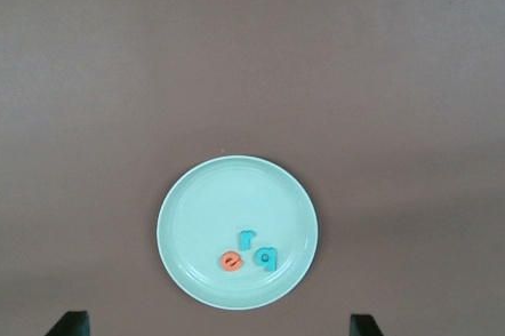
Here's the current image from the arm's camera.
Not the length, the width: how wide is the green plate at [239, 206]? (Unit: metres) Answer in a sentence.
The span of the green plate at [239, 206] from edge to edge is 0.198 m.
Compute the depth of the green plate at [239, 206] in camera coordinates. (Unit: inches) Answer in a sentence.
Relative to the camera, the green plate at [239, 206] sits at a depth of 22.2 in.
